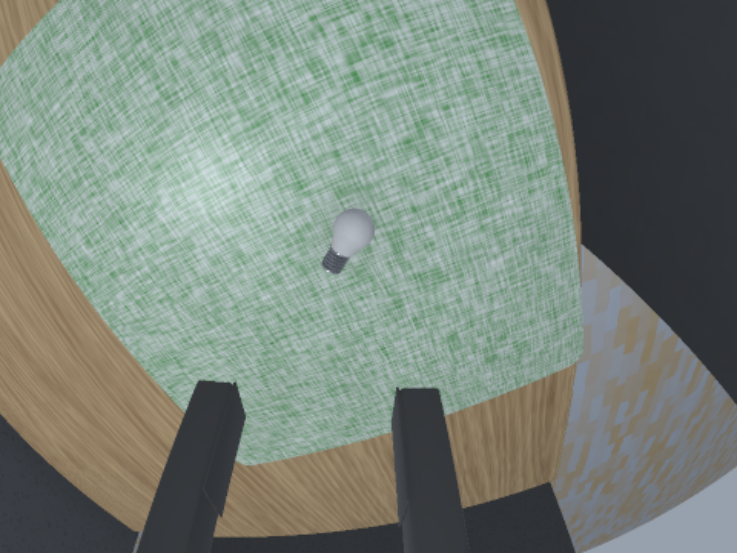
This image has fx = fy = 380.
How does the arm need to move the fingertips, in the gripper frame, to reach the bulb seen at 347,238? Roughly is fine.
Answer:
Right: 1 cm, then up: 1 cm, then forward: 11 cm
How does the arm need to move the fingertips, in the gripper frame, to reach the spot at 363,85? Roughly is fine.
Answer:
Right: 2 cm, then up: 9 cm, then forward: 14 cm
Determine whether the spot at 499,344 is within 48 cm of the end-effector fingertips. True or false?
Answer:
True
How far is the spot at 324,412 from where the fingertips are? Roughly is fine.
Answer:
21 cm
